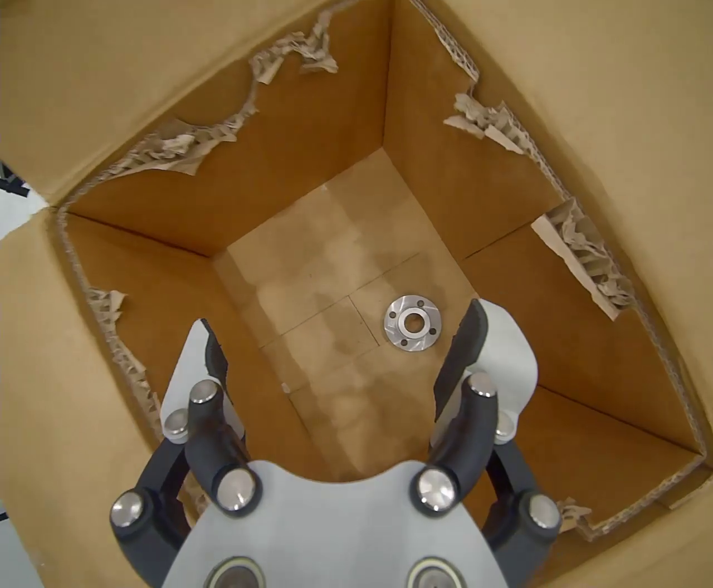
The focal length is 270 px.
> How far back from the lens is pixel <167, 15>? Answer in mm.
110 millimeters.
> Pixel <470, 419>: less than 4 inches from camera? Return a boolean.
True
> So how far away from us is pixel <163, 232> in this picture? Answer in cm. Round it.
21 centimeters.
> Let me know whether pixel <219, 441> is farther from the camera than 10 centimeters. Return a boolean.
False
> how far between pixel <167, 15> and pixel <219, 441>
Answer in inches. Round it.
7 inches.
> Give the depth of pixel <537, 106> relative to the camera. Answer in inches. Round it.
4 inches.
